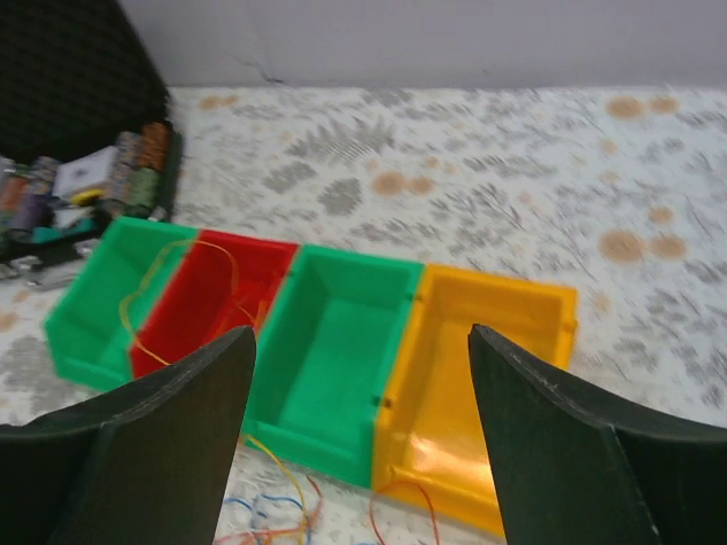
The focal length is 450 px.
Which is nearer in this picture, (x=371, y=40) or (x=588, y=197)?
(x=588, y=197)

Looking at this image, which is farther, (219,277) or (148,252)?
(148,252)

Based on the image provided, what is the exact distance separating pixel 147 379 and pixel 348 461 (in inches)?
10.79

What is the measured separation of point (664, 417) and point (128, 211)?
624 mm

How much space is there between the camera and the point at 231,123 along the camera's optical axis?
2.288 feet

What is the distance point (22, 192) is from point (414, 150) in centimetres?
57.0

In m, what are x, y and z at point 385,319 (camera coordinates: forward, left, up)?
(0.446, -0.022, -0.046)

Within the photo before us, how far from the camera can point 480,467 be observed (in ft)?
1.160

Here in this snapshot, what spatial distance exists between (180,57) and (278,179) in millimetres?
338

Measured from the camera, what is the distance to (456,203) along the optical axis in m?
0.508

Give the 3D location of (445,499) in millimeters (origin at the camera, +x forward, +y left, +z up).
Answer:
(313, -57, -160)

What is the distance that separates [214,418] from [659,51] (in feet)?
2.051

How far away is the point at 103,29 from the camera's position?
0.605 metres

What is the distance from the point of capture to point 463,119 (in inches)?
22.77

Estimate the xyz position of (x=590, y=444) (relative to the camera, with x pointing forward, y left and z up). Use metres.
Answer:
(0.070, -0.036, -0.027)

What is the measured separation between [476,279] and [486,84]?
368 mm

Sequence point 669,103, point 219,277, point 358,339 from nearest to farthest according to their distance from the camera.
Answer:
point 358,339 < point 219,277 < point 669,103

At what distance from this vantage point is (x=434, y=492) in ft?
1.033

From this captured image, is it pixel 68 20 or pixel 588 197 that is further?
pixel 68 20

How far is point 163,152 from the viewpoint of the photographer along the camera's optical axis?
0.636 meters

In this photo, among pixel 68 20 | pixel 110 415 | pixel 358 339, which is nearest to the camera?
pixel 110 415

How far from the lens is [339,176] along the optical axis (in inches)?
22.66

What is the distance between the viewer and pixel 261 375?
376 mm
